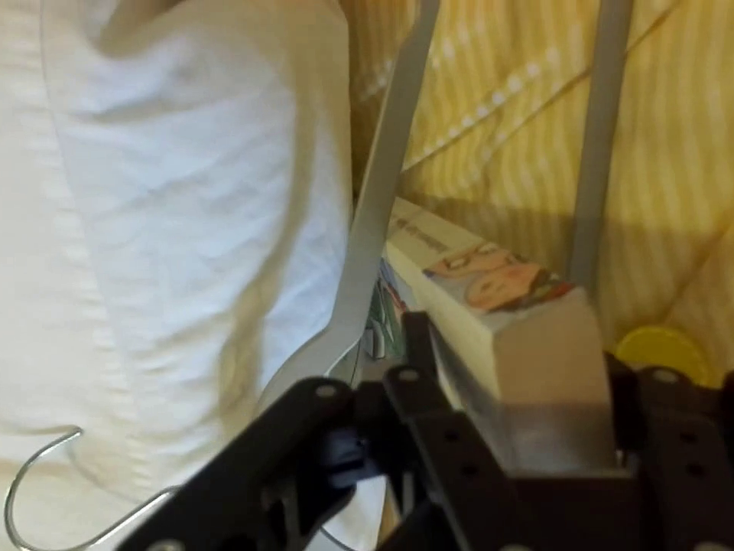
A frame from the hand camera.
As seen in the photo, which lies farther from the camera: the thick book @ (504,275) or the grey strap @ (382,177)? -> the grey strap
Tell me the distance from the viewpoint to the pillow @ (160,191). -> roughly 6.8 inches
At what distance from the camera does the surface at (14,337) appear? -> roughly 7.6 inches
How far off is the yellow disc @ (664,353) from whoever took this picture? -> roughly 7.6 inches
Looking at this photo, what's the depth of the metal hook @ (11,493)? -> roughly 9.2 inches
Camera-to-surface at (377,513) range? -> roughly 12.3 inches
Find the distance between the surface at (529,193) and the camera. -> roughly 8.3 inches
